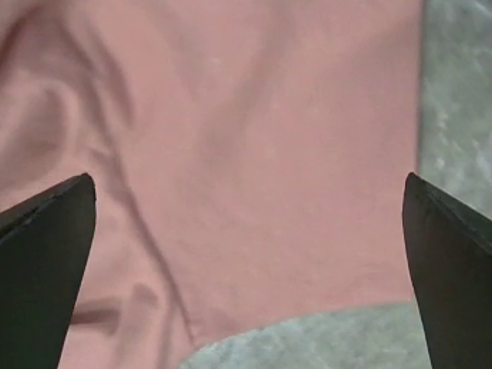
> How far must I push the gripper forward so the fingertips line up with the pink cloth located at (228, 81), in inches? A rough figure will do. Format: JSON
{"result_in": 4}
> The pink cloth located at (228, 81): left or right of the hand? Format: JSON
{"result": "left"}
